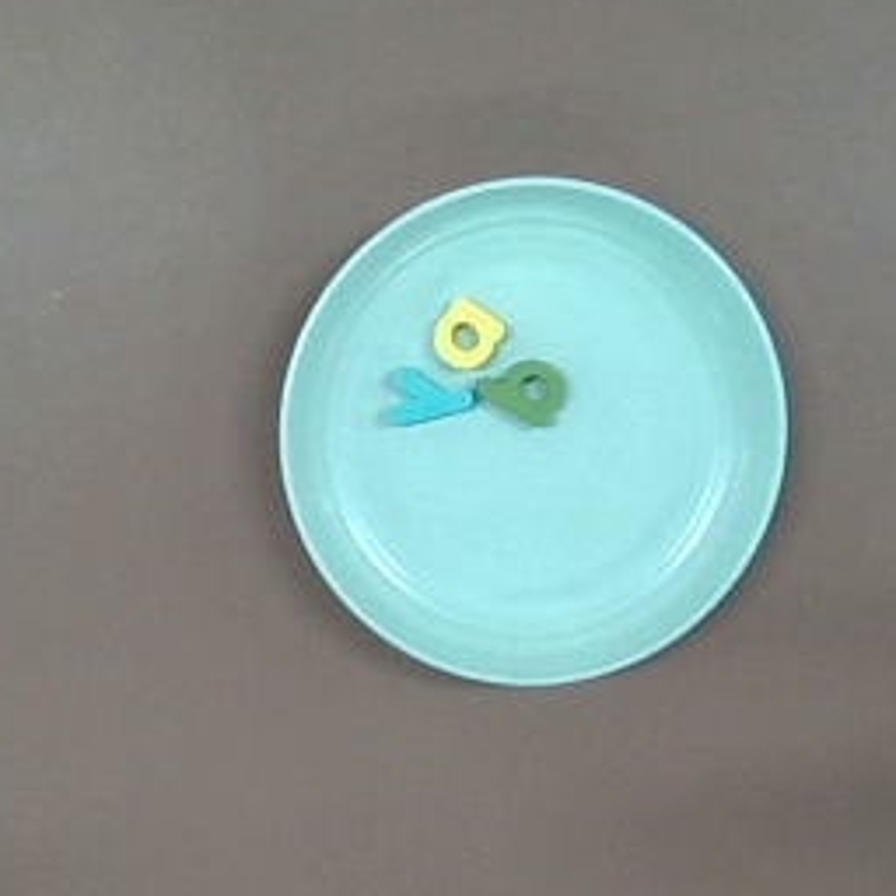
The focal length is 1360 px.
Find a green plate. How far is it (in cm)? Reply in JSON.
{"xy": [582, 537], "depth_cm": 56.3}
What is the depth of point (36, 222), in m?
0.54
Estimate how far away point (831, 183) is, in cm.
53.5
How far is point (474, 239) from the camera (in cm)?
53.1
